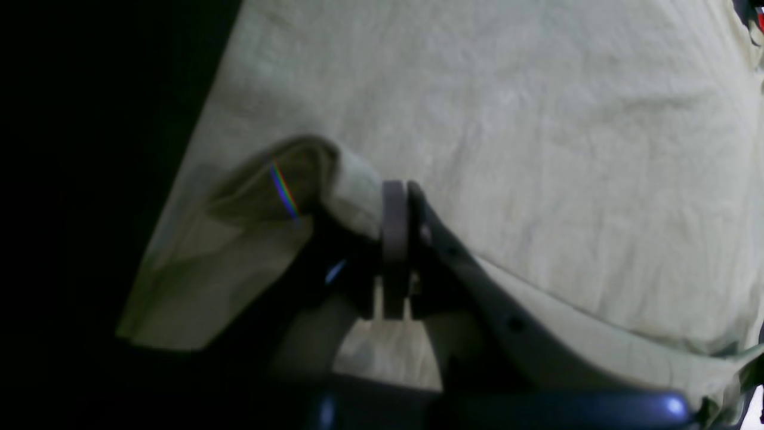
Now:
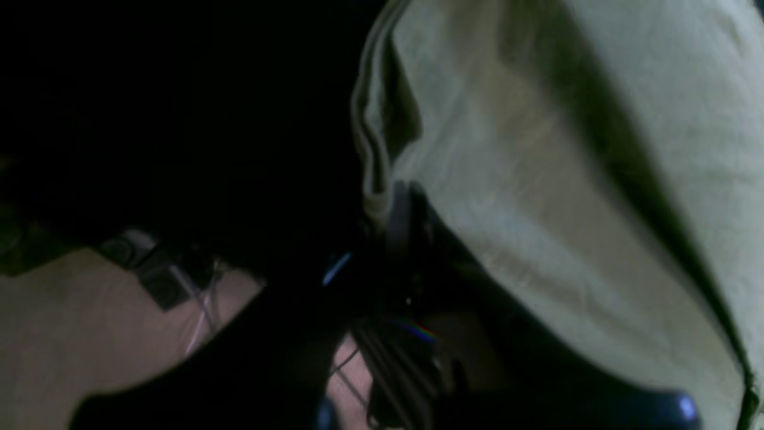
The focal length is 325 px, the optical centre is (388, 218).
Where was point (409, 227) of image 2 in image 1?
on the gripper
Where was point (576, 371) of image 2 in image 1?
on the gripper
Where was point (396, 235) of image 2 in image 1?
moved
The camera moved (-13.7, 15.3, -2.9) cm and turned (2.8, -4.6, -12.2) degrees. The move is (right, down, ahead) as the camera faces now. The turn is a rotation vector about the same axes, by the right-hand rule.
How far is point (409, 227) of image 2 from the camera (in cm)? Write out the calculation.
In image 1: it moves with the camera, so can't triangulate
Depth ≈ 9.9 cm
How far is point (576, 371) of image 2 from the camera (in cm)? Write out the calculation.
In image 1: it moves with the camera, so can't triangulate
Depth ≈ 5.2 cm
